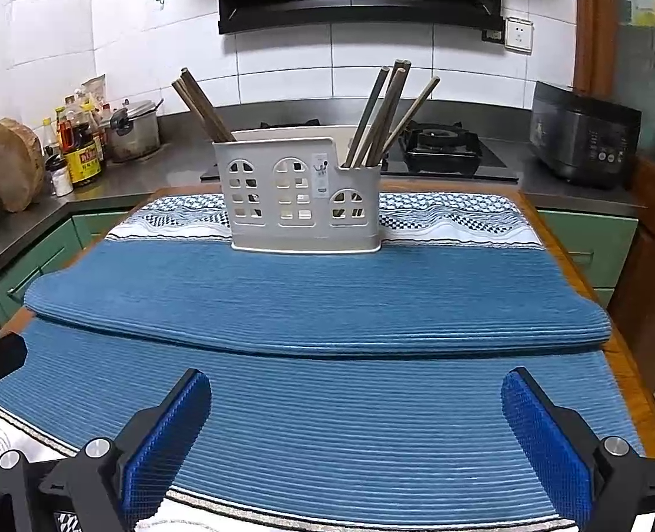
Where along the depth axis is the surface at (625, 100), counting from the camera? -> 72 cm
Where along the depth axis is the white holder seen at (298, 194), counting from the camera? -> 40 cm
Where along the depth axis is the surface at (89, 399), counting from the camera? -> 27 cm
